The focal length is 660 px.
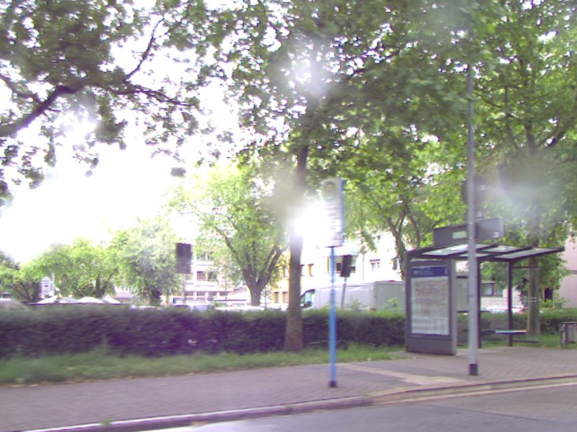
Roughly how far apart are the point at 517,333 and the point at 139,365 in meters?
13.7

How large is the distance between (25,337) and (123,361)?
9.01ft

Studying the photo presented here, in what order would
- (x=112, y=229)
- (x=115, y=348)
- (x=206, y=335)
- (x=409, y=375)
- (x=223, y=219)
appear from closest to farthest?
(x=409, y=375)
(x=115, y=348)
(x=206, y=335)
(x=223, y=219)
(x=112, y=229)

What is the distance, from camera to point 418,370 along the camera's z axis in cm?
1300

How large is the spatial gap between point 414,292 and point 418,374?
579 cm

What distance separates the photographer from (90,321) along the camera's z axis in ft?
46.5

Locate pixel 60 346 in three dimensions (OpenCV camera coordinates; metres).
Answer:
(-4.92, 2.70, 13.66)

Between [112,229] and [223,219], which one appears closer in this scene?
[223,219]

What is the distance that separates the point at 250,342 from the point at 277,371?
5113 mm

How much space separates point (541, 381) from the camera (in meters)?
13.6

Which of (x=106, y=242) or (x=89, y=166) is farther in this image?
(x=106, y=242)

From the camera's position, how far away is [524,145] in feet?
75.9

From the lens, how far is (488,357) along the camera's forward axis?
15860 millimetres

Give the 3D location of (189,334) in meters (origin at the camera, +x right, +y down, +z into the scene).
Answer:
(-2.45, 2.82, 16.19)

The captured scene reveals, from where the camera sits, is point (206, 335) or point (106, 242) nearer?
point (206, 335)

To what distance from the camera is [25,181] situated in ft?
80.6

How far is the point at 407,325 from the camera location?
18329 mm

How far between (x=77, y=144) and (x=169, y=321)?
42.9 feet

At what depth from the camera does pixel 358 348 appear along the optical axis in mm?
16046

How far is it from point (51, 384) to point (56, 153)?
18.2m

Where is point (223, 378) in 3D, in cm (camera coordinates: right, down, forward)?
(-115, 273, 1140)

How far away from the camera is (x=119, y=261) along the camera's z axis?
65.1 meters

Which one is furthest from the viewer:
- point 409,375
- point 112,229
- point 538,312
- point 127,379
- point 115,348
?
point 112,229
